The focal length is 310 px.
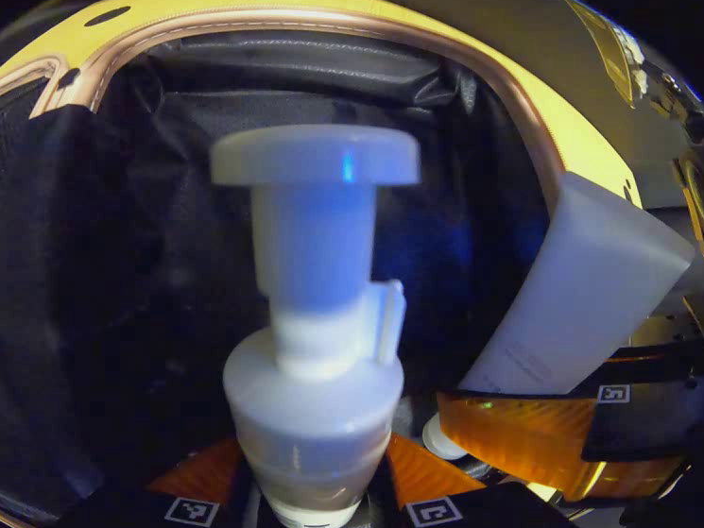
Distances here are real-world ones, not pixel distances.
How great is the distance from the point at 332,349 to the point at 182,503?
0.233 ft

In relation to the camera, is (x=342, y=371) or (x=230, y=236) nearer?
(x=342, y=371)

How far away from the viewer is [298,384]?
0.211 ft

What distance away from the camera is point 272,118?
152mm

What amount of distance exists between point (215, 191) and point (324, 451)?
141 millimetres

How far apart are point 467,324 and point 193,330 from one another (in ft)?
0.538

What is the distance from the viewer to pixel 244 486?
0.226ft

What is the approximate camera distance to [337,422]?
0.195 ft

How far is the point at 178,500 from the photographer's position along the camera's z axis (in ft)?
0.167

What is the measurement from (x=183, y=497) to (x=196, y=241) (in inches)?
5.01

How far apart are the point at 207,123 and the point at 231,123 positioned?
13 mm

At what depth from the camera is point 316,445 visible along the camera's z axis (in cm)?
5.9

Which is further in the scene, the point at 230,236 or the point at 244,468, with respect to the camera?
the point at 230,236

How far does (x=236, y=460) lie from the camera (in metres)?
0.083

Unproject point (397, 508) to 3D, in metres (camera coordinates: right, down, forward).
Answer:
(0.016, 0.082, 0.062)

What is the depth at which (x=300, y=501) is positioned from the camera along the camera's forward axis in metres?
0.073

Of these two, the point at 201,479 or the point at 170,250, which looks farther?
the point at 170,250

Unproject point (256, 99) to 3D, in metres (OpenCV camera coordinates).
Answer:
(-0.052, -0.111, 0.148)

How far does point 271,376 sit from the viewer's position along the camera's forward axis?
66 mm

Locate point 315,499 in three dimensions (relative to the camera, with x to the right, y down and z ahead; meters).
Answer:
(-0.010, 0.087, 0.072)

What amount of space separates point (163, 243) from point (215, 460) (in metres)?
0.117
